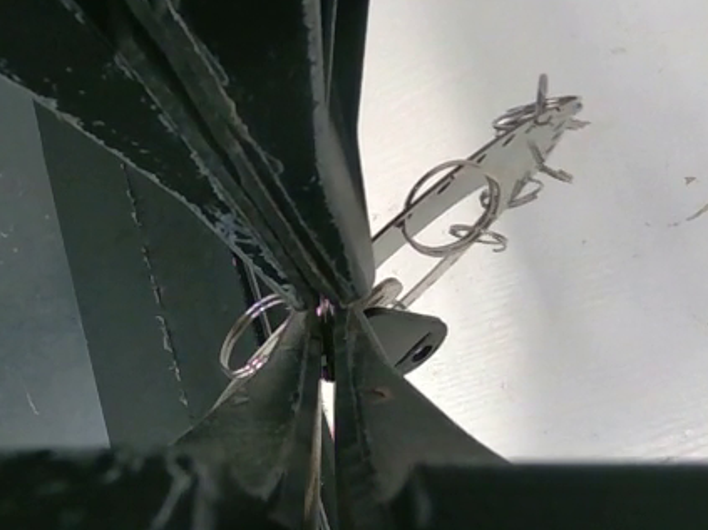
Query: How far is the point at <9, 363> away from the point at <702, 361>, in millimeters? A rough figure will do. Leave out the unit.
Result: 458
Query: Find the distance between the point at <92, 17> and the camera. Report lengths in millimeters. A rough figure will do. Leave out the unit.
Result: 74
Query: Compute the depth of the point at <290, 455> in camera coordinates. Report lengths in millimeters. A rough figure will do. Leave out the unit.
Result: 77
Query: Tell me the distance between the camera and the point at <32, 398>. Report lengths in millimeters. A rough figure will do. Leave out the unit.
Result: 518
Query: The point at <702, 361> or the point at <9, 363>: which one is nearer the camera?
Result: point at <702, 361>
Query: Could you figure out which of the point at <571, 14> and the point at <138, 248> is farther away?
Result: point at <138, 248>
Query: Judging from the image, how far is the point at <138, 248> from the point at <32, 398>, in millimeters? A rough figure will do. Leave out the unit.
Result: 140
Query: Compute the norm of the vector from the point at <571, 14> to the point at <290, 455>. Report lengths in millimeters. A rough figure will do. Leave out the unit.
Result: 375
